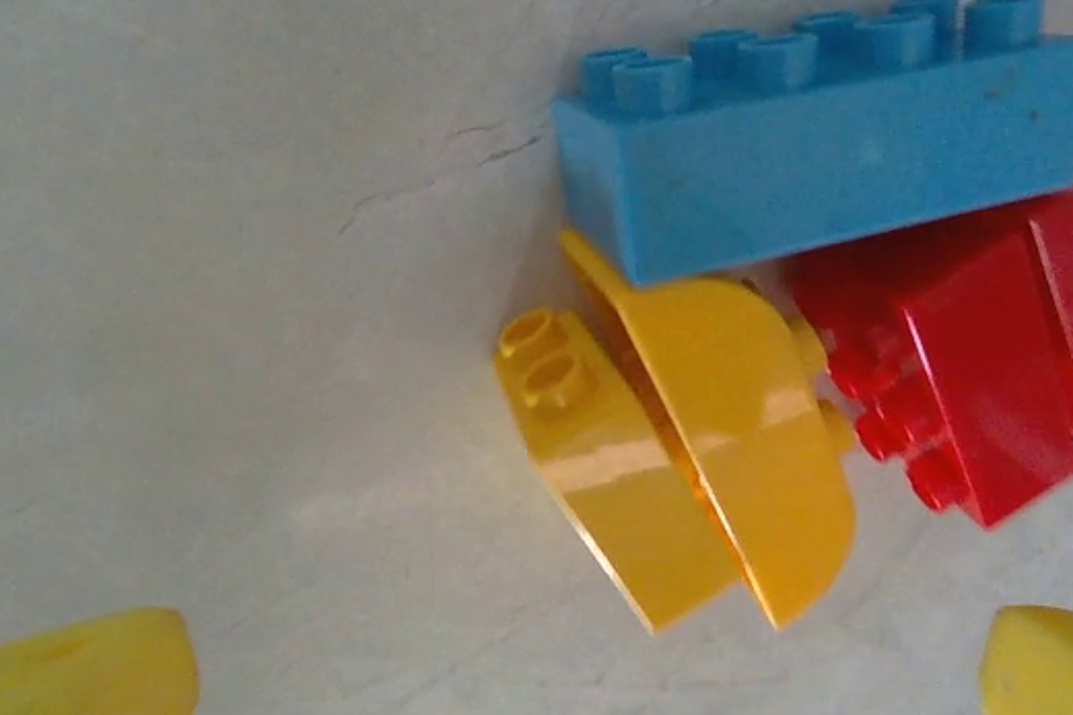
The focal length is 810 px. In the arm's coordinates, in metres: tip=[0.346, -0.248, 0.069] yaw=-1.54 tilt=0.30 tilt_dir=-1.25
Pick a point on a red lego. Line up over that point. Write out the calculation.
Red lego: pixel (995, 353)
Where the gripper would land: (501, 453)
Error right in the picture ≈ 0.066 m
Error up in the picture ≈ 0.023 m
Picture right, in the arm's axes = (cos(yaw), sin(yaw)) = (cos(-1.54), sin(-1.54)) = (0.031, -1.000)
Picture up, in the arm's axes = (-sin(yaw), cos(yaw)) = (1.000, 0.031)
Move = error right * picture right + error up * picture up = 0.066 * (0.031, -1.000) + 0.023 * (1.000, 0.031) = (0.025, -0.065) m
Target = tip + move = (0.346, -0.248) + (0.025, -0.065) = (0.371, -0.313) m
Distance to move = sqrt(0.025^2 + (-0.065)^2) = 0.070 m
Lined up already (within 0.02 m)? 0.070 >= 0.02, so no
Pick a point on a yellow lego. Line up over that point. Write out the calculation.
Yellow lego: pixel (697, 446)
Where the gripper would land: (501, 453)
Error right in the picture ≈ 0.019 m
Error up in the picture ≈ 0.015 m
Picture right, in the arm's axes = (cos(yaw), sin(yaw)) = (cos(-1.54), sin(-1.54)) = (0.031, -1.000)
Picture up, in the arm's axes = (-sin(yaw), cos(yaw)) = (1.000, 0.031)
Move = error right * picture right + error up * picture up = 0.019 * (0.031, -1.000) + 0.015 * (1.000, 0.031) = (0.016, -0.019) m
Target = tip + move = (0.346, -0.248) + (0.016, -0.019) = (0.362, -0.267) m
Distance to move = sqrt(0.016^2 + (-0.019)^2) = 0.025 m
Lined up already (within 0.02 m)? 0.025 >= 0.02, so no
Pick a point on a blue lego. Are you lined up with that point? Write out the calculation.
Blue lego: pixel (841, 147)
Where the gripper would land: (501, 453)
Error right in the picture ≈ 0.036 m
Error up in the picture ≈ 0.053 m
Picture right, in the arm's axes = (cos(yaw), sin(yaw)) = (cos(-1.54), sin(-1.54)) = (0.031, -1.000)
Picture up, in the arm's axes = (-sin(yaw), cos(yaw)) = (1.000, 0.031)
Move = error right * picture right + error up * picture up = 0.036 * (0.031, -1.000) + 0.053 * (1.000, 0.031) = (0.054, -0.034) m
Target = tip + move = (0.346, -0.248) + (0.054, -0.034) = (0.400, -0.282) m
Distance to move = sqrt(0.054^2 + (-0.034)^2) = 0.064 m
Lined up (within 0.02 m)? 0.064 >= 0.02, so no
